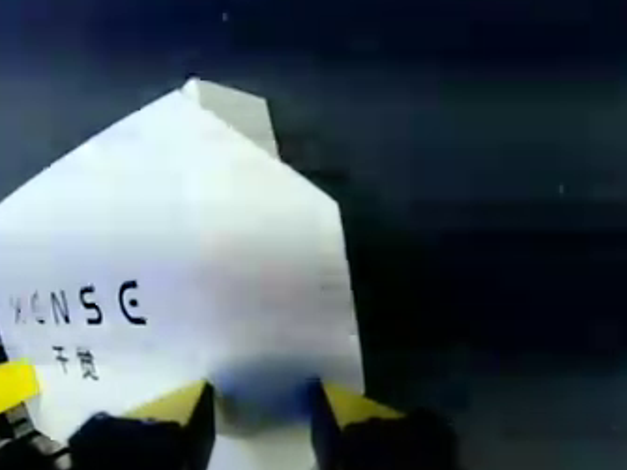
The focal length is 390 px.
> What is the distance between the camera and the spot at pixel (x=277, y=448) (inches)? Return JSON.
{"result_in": 4}
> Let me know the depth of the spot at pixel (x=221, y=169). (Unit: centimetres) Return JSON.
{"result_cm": 10}
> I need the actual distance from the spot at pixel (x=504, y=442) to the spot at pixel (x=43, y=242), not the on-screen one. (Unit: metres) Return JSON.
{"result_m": 0.20}
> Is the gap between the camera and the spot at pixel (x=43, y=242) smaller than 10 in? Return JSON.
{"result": true}
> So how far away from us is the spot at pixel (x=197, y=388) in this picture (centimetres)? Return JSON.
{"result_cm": 9}
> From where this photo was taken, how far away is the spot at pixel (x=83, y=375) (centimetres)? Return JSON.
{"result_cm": 14}
